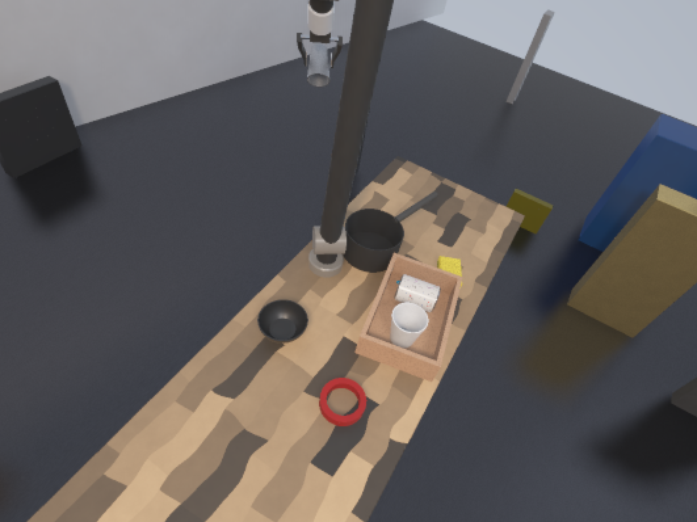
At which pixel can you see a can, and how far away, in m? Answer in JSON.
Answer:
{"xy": [418, 293], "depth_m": 1.161}

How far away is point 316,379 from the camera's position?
103.4 cm

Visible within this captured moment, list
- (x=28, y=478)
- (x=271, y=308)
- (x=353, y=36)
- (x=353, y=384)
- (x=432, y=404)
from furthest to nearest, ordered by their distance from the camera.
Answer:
(x=432, y=404) > (x=28, y=478) > (x=271, y=308) > (x=353, y=384) > (x=353, y=36)

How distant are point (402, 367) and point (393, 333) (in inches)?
3.36

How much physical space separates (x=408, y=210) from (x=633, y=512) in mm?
1582

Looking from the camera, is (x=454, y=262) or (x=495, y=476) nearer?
(x=454, y=262)

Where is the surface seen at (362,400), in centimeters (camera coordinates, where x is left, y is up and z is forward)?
(-3.2, -31.3, 98.8)

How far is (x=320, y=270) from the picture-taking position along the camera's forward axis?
4.005 feet

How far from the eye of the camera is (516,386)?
2.07 m

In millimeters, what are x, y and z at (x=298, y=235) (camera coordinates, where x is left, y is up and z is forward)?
(282, 143, 2534)

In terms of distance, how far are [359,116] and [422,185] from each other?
2.570 ft

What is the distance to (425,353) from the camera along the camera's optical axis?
1117 mm

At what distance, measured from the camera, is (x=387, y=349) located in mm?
1037

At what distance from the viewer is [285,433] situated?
3.089ft

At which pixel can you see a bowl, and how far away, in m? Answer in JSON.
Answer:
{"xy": [282, 320], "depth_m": 1.125}

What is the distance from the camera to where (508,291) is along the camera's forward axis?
2464mm

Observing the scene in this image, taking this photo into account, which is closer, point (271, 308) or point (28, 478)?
point (271, 308)

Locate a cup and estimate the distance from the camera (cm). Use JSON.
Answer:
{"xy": [408, 321], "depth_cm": 114.0}

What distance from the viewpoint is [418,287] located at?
45.84 inches

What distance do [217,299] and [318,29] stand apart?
1.40 m
